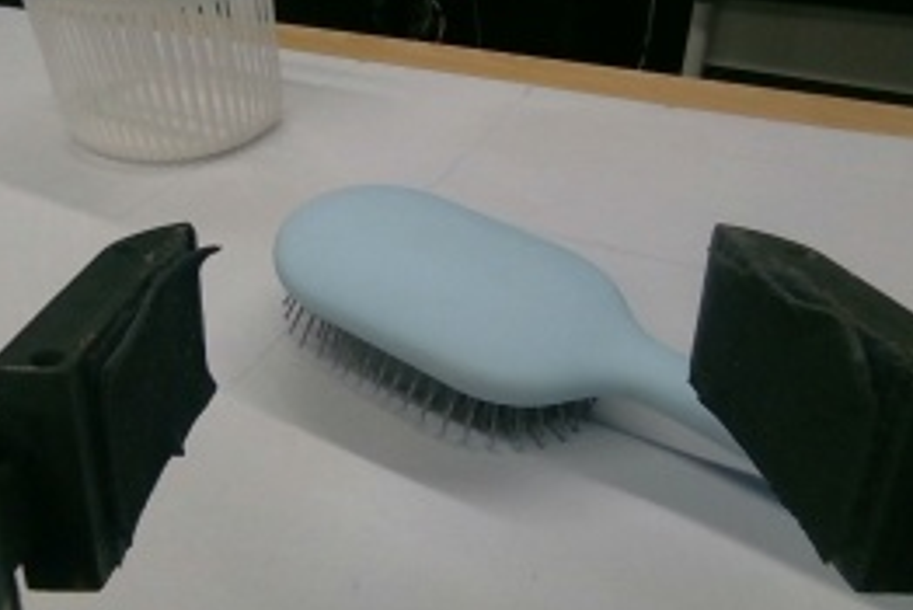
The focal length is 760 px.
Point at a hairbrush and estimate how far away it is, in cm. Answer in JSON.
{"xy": [454, 301], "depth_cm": 21.6}
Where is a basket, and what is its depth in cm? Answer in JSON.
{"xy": [148, 33], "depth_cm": 34.2}
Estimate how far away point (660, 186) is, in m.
0.34
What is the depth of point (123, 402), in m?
0.07
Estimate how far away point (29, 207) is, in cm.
36.0
